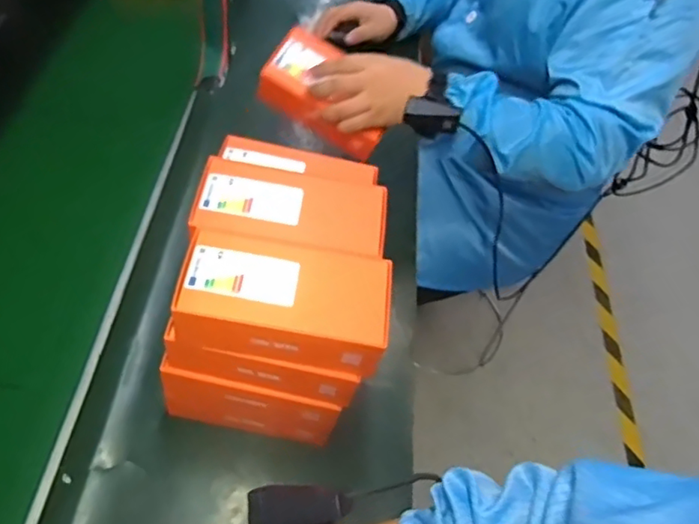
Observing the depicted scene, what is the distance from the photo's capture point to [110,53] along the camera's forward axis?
1.101m

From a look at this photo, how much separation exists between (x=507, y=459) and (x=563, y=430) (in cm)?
18.2

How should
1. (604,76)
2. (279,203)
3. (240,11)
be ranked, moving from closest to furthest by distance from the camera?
(279,203), (604,76), (240,11)

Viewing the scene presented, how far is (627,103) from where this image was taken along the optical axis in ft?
2.532

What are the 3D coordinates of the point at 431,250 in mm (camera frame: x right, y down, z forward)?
(146, -19, 1107)

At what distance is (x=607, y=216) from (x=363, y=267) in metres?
1.694

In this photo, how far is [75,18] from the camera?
1168mm

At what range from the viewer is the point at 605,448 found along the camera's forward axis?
5.103 ft

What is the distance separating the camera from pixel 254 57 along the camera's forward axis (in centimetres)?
109.1

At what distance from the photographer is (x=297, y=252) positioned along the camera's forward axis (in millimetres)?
549

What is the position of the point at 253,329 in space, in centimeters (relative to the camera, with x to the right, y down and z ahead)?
(-8.6, 6.0, 50.7)

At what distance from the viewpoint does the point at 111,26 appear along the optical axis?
45.29 inches

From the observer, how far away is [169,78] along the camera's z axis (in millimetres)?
1042

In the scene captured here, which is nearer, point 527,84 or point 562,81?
point 562,81

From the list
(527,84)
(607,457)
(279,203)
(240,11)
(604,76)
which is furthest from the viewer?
(607,457)

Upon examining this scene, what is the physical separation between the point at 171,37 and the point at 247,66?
0.175 meters

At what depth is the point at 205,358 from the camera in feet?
1.792

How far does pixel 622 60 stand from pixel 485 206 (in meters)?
0.349

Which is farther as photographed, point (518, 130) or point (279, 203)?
point (518, 130)

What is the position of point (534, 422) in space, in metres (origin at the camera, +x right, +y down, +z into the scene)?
(0.480, 0.426, 1.580)

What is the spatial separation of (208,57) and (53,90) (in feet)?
0.951

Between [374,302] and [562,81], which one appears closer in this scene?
[374,302]

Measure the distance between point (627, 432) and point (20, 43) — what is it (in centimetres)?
166.2
